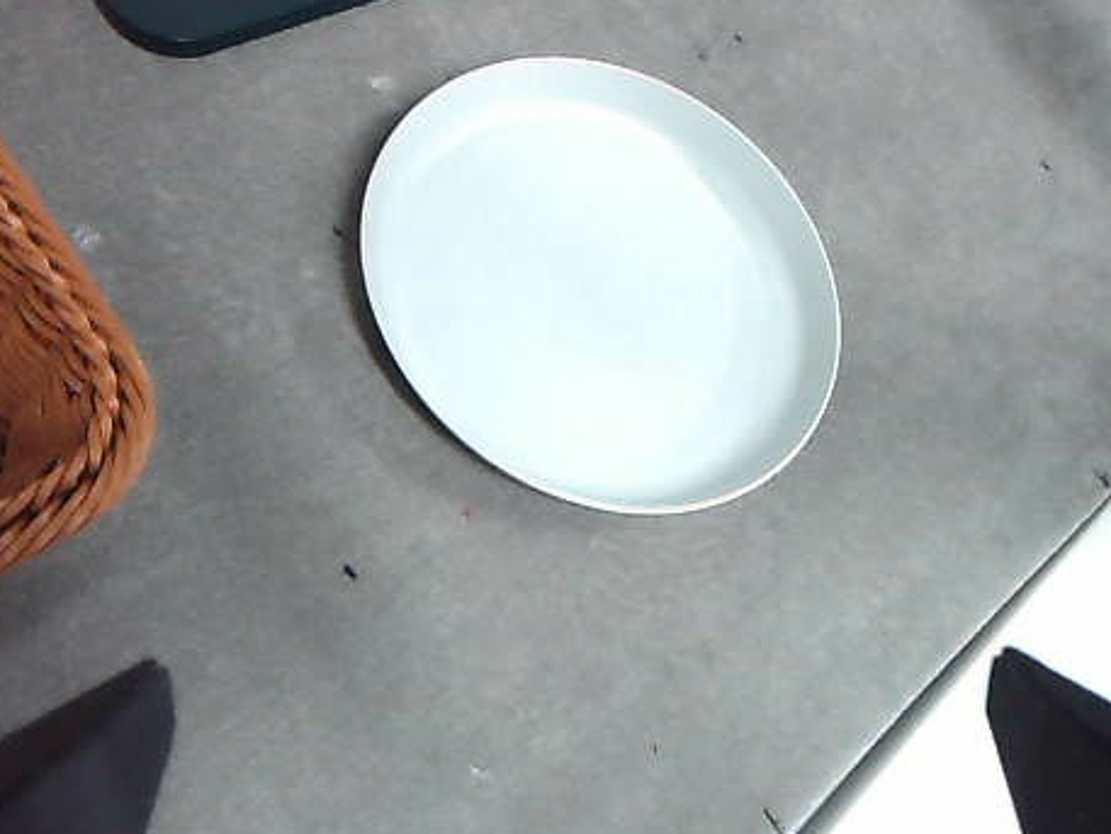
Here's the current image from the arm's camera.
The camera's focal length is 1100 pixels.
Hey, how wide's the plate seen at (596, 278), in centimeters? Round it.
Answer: 19 cm
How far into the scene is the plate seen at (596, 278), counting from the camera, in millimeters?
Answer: 419 mm
